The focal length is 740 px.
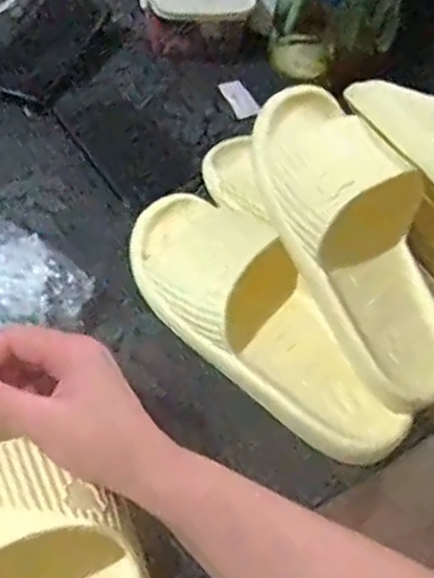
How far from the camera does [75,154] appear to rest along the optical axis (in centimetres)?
65.9

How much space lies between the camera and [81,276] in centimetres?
55.5

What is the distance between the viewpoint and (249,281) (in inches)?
20.34

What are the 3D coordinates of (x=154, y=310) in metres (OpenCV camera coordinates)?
(-0.048, 0.016, 0.556)

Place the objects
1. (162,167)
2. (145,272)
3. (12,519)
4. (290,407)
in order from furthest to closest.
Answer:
1. (162,167)
2. (145,272)
3. (290,407)
4. (12,519)

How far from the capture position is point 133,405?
0.434 metres

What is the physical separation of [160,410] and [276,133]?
0.705 feet

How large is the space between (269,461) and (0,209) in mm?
297

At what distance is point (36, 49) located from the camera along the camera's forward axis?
740mm

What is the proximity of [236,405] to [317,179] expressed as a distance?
16.7cm

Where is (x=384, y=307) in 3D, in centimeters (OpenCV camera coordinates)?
(11.5, 1.2, 51.4)

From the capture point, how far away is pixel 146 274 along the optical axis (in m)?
0.562

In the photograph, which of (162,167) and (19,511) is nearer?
(19,511)

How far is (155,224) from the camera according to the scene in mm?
586

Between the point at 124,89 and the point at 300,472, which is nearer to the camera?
the point at 300,472

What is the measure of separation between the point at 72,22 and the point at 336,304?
0.468 metres

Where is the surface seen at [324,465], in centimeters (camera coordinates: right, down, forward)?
(7.2, 11.8, 50.6)

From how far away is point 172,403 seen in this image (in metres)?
0.529

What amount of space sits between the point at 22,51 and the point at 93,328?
0.350 meters

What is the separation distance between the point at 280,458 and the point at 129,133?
0.350 metres

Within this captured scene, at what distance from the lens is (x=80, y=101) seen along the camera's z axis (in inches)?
27.95

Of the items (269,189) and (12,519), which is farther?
(269,189)

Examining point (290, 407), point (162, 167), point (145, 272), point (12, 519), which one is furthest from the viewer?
point (162, 167)
